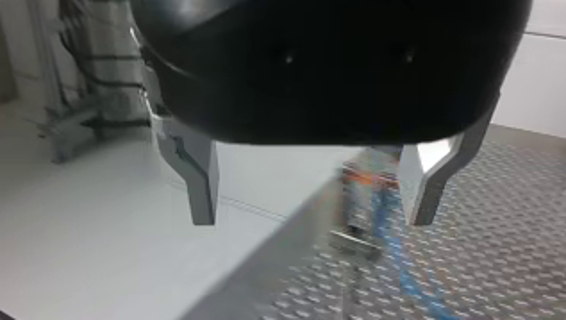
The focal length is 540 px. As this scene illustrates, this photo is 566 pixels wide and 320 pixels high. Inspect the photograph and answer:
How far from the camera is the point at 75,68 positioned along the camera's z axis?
81.90 inches

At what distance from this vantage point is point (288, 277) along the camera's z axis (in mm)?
486

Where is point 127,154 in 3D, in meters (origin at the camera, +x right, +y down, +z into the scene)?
(-0.618, -0.021, 2.149)

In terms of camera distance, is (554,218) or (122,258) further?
(122,258)

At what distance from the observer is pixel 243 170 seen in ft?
5.732

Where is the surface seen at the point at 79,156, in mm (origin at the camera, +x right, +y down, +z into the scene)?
(-806, -14, 2137)

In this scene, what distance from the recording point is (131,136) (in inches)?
90.48

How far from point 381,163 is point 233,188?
1.160 m

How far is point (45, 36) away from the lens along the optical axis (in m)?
1.898

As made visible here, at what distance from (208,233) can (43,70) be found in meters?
0.870

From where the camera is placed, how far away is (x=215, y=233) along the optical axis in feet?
5.582

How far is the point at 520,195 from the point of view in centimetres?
62.0

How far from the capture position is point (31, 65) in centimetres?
246.3

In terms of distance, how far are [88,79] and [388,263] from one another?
1.857 metres

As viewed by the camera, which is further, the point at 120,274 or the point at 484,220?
the point at 120,274

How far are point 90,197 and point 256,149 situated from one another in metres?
0.641

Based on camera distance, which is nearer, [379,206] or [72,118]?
[379,206]

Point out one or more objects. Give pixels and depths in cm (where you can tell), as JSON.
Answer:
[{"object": "clip-topped post", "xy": [354, 215], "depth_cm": 33.6}, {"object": "cable", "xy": [429, 303]}]
